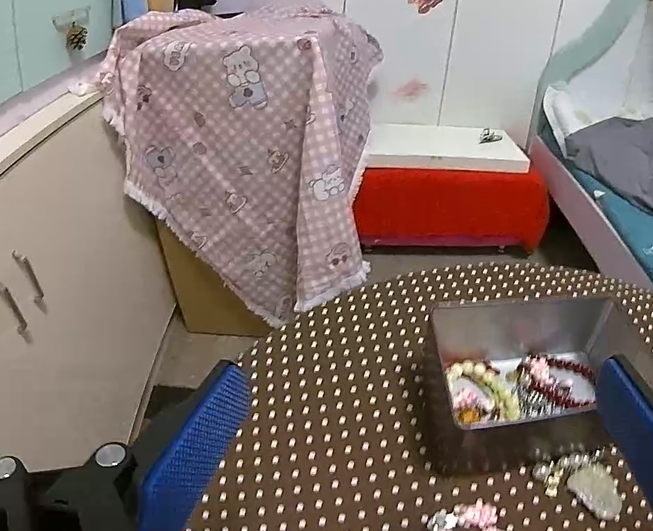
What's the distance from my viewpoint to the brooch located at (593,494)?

211 millimeters

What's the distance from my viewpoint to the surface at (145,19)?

847 millimeters

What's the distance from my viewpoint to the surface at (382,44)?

1415 millimeters

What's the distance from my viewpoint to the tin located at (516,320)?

284 millimeters

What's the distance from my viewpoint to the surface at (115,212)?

901 millimeters

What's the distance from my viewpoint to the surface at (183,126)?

890 millimeters

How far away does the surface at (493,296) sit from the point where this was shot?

374 millimeters

